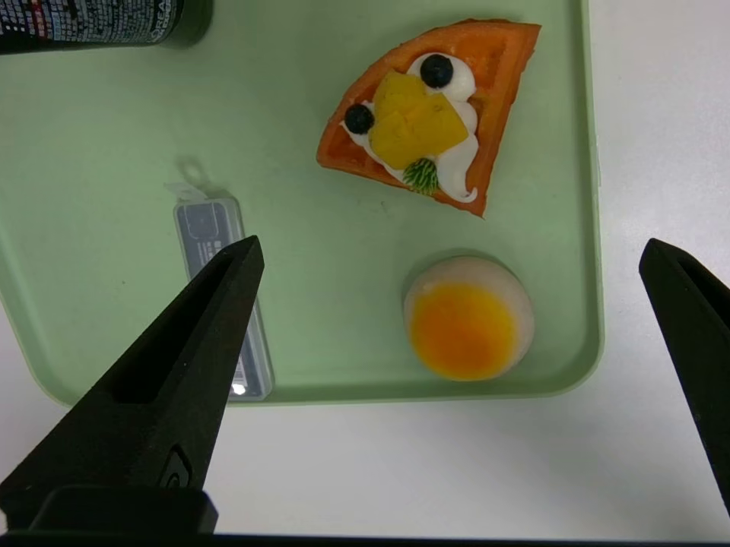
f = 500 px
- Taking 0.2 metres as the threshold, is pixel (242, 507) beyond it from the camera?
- yes
